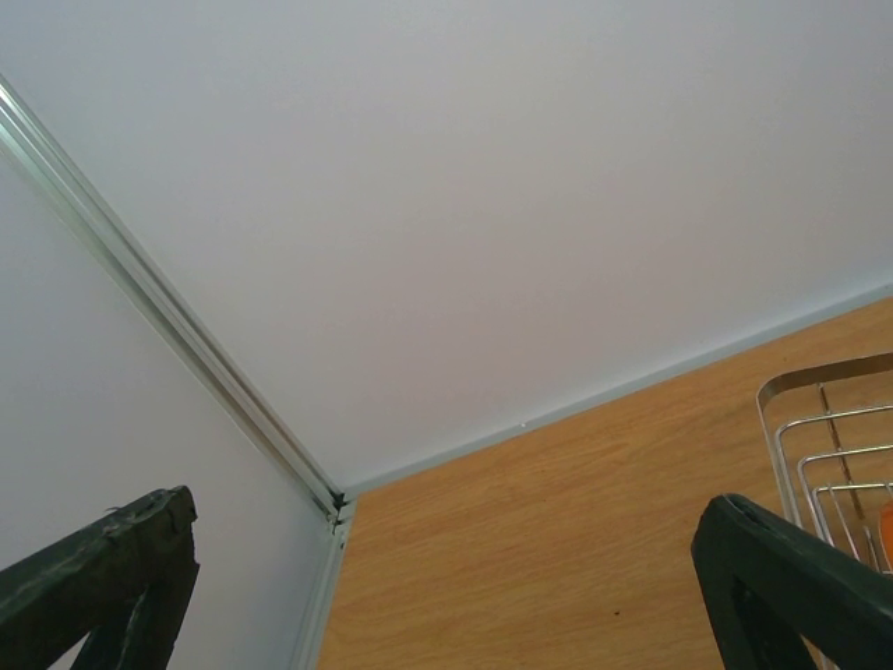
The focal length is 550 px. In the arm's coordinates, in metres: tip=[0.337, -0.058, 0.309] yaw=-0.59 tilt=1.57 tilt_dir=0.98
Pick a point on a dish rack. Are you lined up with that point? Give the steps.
Dish rack: pixel (814, 454)
Spot straight below the gripper: below the picture
Offset right in the picture ≈ 0.160 m
Offset up in the picture ≈ 0.259 m
Picture right, in the arm's axes = (cos(yaw), sin(yaw)) = (cos(-0.59), sin(-0.59)) = (0.831, -0.556)
Picture up, in the arm's axes = (-sin(yaw), cos(yaw)) = (0.556, 0.831)
Move = offset right × picture right + offset up × picture up = 0.160 × (0.831, -0.556) + 0.259 × (0.556, 0.831) = (0.277, 0.126) m
Goal = tip + move = (0.337, -0.058) + (0.277, 0.126) = (0.614, 0.068) m
Length of the move = √(0.277² + 0.126²) = 0.304 m
Lined up (within 0.02 m)? 0.304 ≥ 0.02, so no
